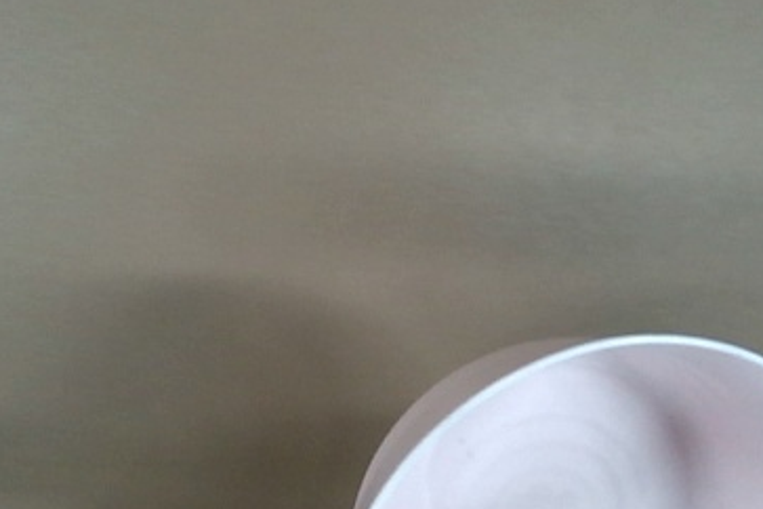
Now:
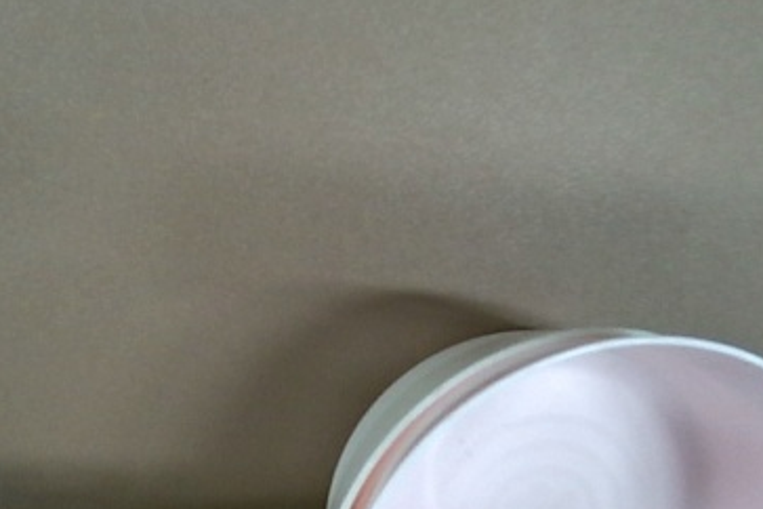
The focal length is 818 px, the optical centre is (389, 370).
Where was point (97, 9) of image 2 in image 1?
[710, 287]
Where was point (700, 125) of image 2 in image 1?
out of view
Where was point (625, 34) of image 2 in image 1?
out of view
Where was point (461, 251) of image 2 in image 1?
out of view
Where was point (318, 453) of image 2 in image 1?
out of view
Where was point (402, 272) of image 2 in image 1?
out of view
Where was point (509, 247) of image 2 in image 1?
out of view
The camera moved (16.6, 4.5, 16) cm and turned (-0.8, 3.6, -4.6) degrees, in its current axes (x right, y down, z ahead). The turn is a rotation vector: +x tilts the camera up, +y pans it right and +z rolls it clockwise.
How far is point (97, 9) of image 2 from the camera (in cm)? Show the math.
Same point in image 1: (710, 287)
Lens distortion: small
With the camera's turn undone = (710, 287) rotated by (0.8, -3.6, 4.6) degrees = (658, 301)
Disparity in x = 658 - 97 = 561 px
Pixels from centre = 658 - 389 = 269 px
Depth = (focal length * move right - pixels from centre * move ahead) / disparity = (818 * 16.6 - 269 * 16) / 561 = (13578.8 - 4304) / 561 = 9274.8 / 561 = 16.5 cm
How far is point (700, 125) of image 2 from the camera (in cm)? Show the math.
Same point in image 1: out of view, so can't triangulate
Estimated depth ~ 20.1 cm
